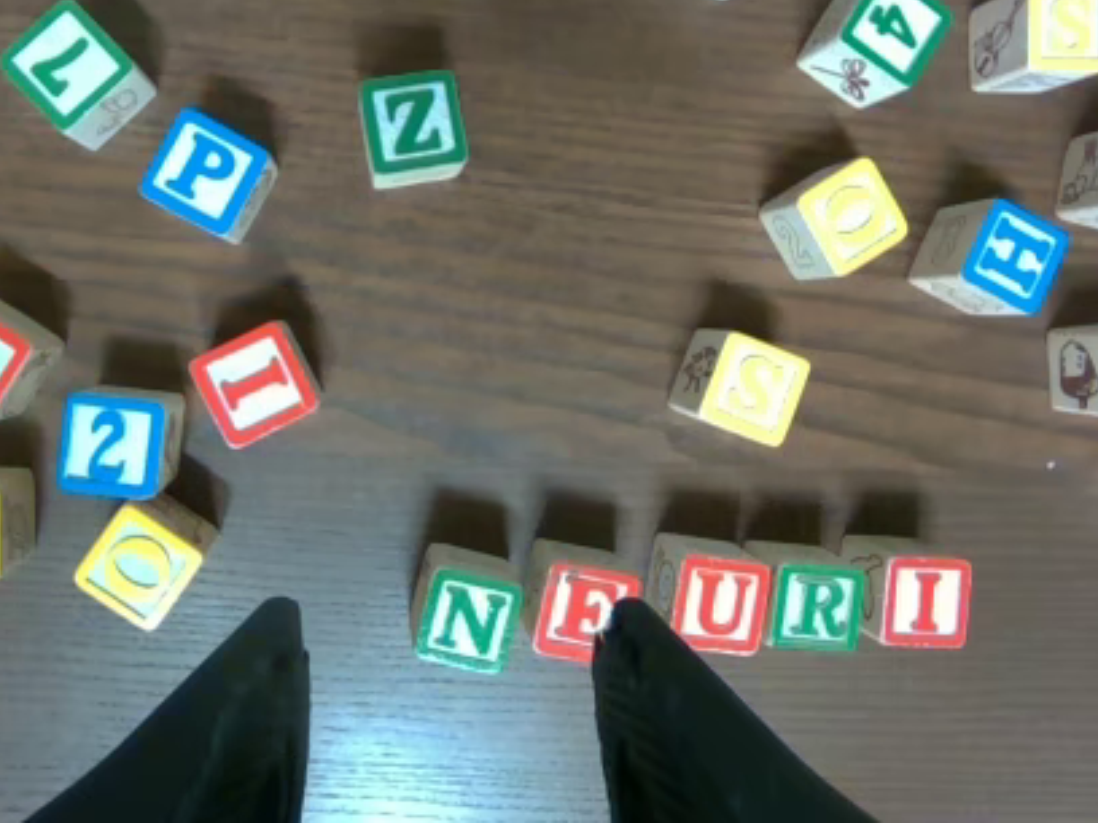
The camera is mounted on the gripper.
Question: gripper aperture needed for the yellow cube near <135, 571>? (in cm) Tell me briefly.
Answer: Close to 2.9 cm.

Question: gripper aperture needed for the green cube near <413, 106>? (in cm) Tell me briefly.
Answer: Close to 3.1 cm.

